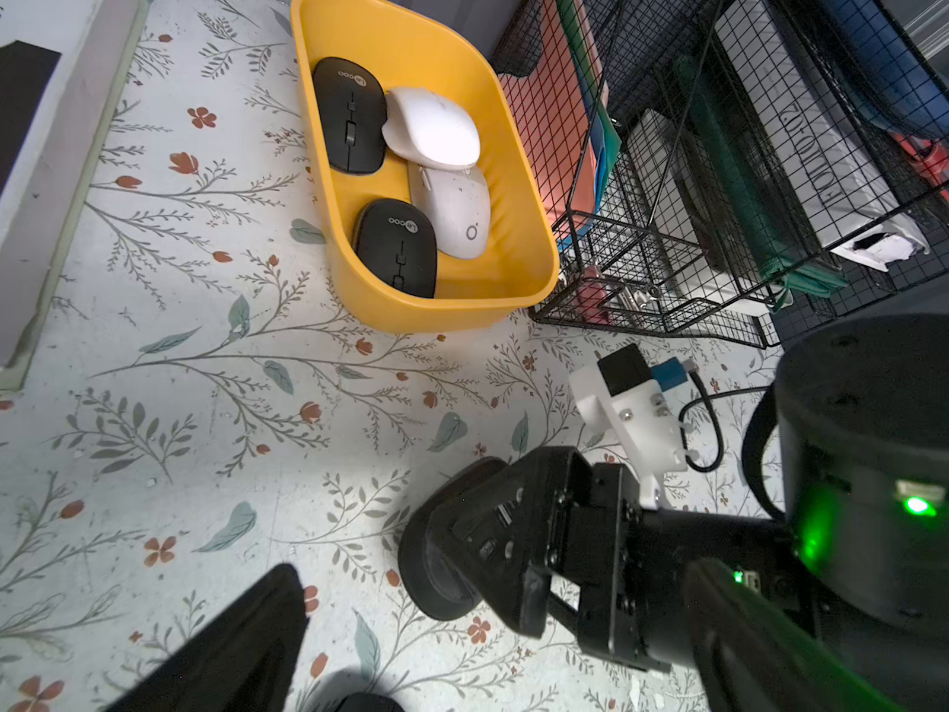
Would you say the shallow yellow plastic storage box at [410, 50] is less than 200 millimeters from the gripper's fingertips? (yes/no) no
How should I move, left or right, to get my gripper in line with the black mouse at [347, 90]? left
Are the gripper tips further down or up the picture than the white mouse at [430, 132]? down
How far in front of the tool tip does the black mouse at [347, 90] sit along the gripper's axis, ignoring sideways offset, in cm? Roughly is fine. 28 centimeters
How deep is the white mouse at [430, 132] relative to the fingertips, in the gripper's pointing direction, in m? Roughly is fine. 0.25 meters
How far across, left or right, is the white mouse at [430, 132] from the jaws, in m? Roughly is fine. 0.04 meters left
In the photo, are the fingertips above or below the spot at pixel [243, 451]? below
